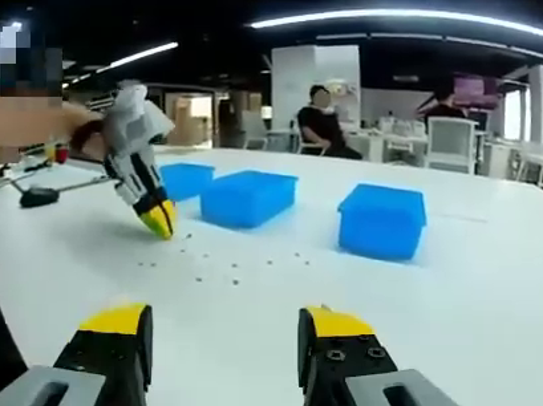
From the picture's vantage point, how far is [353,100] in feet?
12.31

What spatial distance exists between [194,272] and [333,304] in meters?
0.15

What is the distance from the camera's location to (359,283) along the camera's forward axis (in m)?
0.29

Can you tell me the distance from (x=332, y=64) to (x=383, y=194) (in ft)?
13.13

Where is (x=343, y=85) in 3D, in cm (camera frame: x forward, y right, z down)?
(374.6, 109.7, -166.8)

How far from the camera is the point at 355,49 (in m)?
3.62

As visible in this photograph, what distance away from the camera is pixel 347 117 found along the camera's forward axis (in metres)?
3.83

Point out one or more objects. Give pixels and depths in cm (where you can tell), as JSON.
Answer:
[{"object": "desk", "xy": [483, 281]}, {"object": "scattered resistors", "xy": [238, 266], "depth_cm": 32.0}]

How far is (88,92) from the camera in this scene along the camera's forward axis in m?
3.93

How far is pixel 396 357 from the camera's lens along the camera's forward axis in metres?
0.18

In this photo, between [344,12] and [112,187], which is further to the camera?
[344,12]

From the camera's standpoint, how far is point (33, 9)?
73.37 inches

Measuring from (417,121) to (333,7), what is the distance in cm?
255.2

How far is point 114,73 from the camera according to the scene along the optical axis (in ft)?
13.01

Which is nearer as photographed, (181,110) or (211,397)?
(211,397)

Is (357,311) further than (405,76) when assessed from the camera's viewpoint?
No

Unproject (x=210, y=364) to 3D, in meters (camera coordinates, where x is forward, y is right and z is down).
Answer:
(0.178, -0.039, 0.119)

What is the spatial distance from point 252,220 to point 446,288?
291 mm
